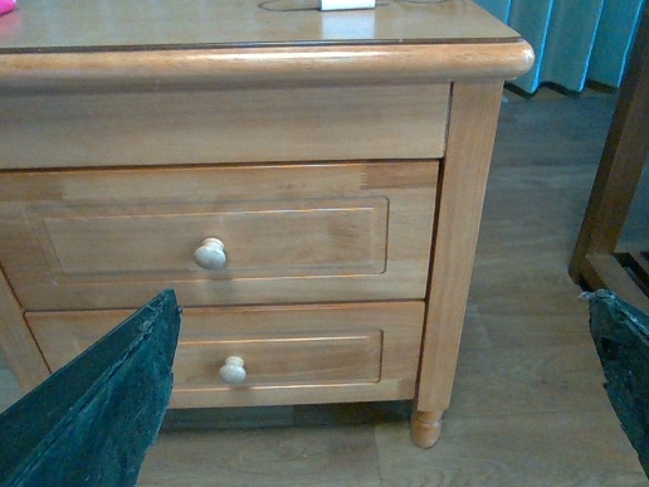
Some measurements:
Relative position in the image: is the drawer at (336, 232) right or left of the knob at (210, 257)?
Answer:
Right.
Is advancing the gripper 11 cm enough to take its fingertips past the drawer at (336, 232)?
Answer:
No.
